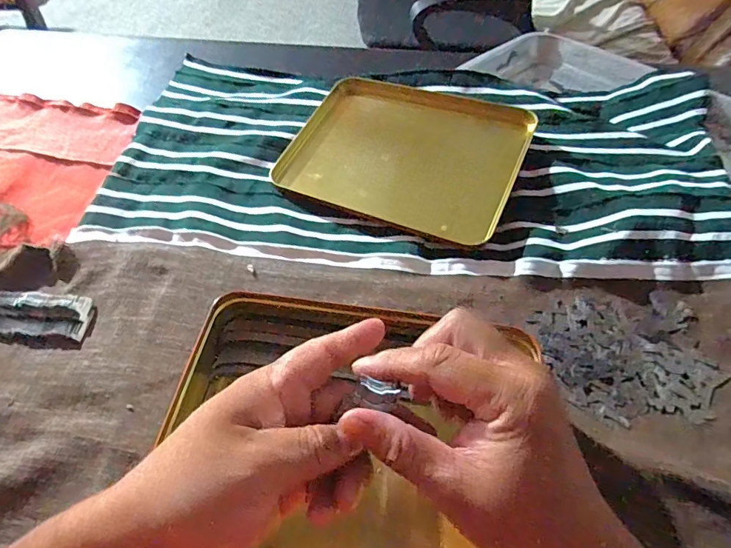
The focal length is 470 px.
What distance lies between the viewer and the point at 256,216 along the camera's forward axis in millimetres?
489

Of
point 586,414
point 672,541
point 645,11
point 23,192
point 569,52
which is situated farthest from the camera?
point 645,11

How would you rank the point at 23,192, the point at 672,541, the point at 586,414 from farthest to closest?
the point at 23,192 → the point at 586,414 → the point at 672,541

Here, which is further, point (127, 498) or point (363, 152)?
point (363, 152)

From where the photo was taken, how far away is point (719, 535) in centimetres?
32.5

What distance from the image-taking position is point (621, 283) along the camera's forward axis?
44.2 cm

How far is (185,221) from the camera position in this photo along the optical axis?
0.474m

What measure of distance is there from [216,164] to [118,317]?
0.213m

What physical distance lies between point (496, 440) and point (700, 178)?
425mm

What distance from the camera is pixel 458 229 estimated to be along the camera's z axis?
47.5 cm

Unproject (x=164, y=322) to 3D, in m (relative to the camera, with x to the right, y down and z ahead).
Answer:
(-0.174, 0.042, 0.398)

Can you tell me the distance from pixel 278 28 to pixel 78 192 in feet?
6.757

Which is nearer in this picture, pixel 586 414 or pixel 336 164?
pixel 586 414

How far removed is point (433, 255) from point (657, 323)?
0.195 metres

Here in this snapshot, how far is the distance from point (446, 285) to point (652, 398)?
17.9 cm

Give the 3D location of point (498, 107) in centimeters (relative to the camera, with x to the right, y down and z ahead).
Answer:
(15.4, -19.6, 57.1)

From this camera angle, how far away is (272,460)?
0.205 meters

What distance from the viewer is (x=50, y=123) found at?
58.3 centimetres

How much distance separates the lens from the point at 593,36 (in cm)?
156.7

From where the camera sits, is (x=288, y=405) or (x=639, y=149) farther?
(x=639, y=149)

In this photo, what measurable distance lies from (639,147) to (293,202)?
0.377 metres

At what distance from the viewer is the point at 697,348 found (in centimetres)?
41.2

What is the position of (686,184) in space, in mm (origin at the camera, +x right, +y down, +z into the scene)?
(311, -88, 489)
